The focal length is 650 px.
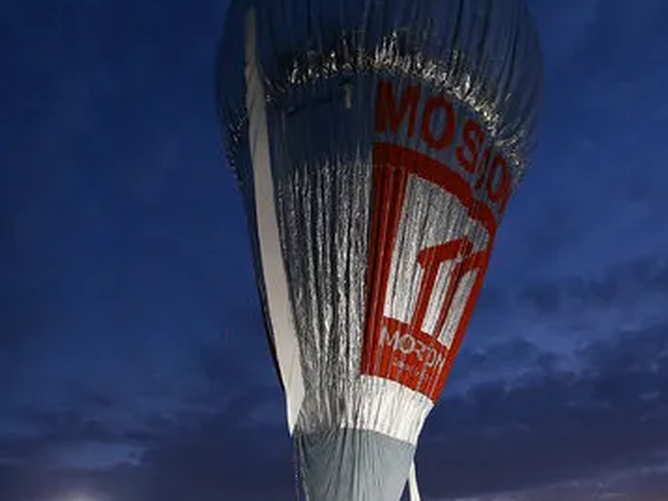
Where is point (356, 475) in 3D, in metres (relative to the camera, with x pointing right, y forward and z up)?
(0.61, 16.92, -5.96)

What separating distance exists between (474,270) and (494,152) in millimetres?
3718

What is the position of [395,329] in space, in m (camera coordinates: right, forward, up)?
(1.72, 17.65, -2.18)

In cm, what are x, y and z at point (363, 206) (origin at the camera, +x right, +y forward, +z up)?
(84, 1764, 119)

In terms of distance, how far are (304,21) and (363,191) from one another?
4.75 meters

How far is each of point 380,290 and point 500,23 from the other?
8449mm

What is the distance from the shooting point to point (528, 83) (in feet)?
65.4

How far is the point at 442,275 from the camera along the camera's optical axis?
18.6 meters

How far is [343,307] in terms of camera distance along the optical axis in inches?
689

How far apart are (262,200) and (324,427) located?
21.0 ft

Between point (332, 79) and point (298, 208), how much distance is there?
11.9ft

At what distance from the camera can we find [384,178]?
58.1ft

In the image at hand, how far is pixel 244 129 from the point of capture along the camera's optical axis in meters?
19.9

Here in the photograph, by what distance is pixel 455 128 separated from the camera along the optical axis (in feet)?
60.4

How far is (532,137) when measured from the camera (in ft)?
70.5

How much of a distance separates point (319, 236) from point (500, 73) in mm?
7164

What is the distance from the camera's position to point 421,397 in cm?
1862

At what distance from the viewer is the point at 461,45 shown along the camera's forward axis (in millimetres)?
17796
